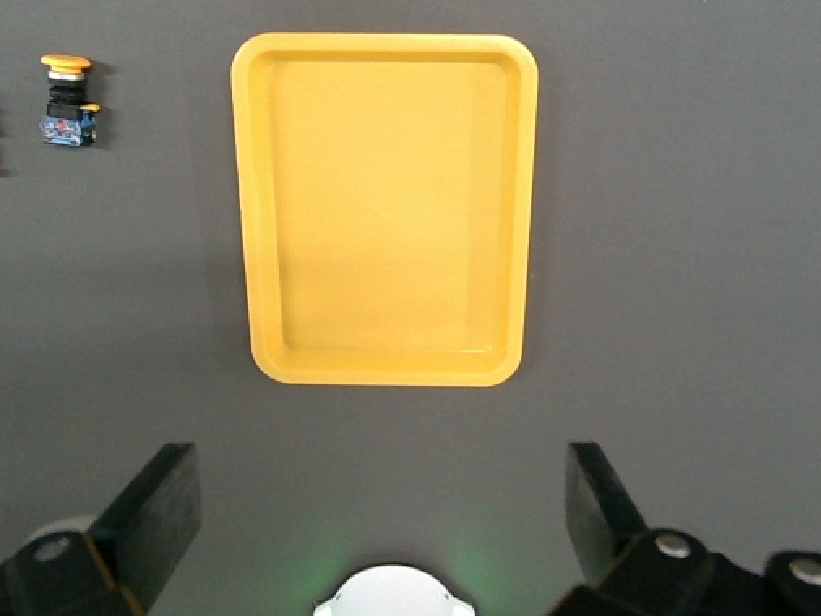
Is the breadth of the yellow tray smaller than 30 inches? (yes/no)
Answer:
Yes
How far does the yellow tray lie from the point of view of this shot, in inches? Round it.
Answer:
23
